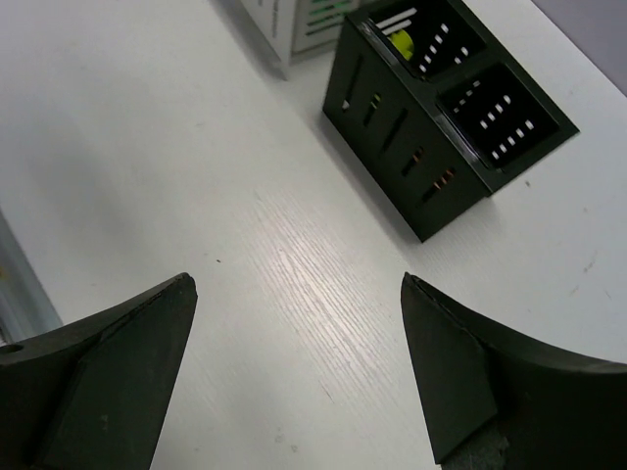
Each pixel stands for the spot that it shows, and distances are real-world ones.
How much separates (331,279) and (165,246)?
0.16 m

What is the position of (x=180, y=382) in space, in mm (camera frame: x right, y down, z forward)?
(-115, 123, 331)

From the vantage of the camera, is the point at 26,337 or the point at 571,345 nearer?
the point at 26,337

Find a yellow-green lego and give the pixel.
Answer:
(403, 41)

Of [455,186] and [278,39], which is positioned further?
[278,39]

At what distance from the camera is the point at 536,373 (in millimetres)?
60

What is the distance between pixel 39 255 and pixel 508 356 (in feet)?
1.31

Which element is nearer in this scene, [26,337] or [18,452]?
[18,452]

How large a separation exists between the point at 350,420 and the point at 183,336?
0.25m

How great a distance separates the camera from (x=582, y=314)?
1.315 feet

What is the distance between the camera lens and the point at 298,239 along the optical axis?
1.264ft

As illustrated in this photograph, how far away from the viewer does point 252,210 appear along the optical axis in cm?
38.8

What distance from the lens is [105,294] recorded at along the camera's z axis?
1.131 feet

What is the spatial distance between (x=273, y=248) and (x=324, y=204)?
7.2 cm

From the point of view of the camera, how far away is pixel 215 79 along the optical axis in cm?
43.0

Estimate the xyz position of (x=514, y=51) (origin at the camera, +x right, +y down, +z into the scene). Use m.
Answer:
(0.267, -0.251, 0.504)

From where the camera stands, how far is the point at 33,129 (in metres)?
0.38

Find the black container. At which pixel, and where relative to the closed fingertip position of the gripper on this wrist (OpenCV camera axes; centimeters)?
(410, 167), offset (9.6, -8.3, 20.3)

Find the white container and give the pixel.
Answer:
(284, 19)

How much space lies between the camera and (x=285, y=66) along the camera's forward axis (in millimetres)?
428
